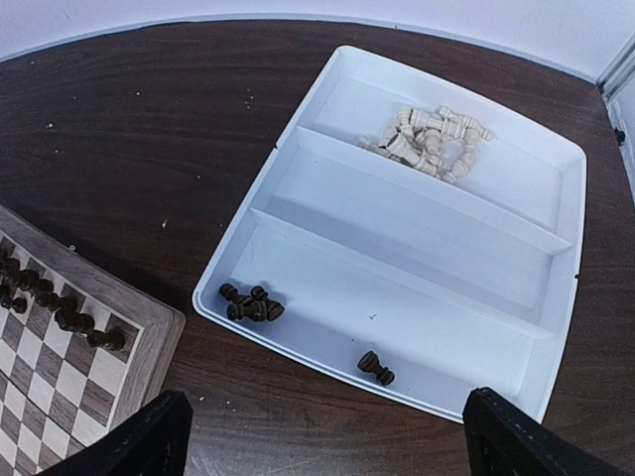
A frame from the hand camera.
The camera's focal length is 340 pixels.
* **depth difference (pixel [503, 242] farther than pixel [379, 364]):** 0.037 m
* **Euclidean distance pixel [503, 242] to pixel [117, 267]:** 0.344 m
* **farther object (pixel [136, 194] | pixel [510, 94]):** pixel [510, 94]
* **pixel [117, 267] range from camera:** 0.263 m
